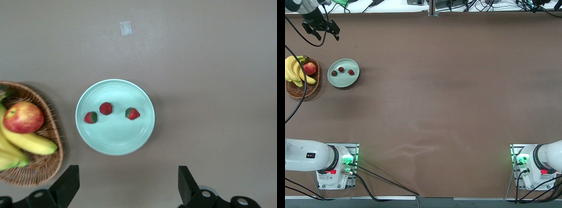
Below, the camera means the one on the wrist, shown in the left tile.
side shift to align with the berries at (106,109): 7.2 centimeters to the left.
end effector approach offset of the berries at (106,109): 25.0 centimeters.
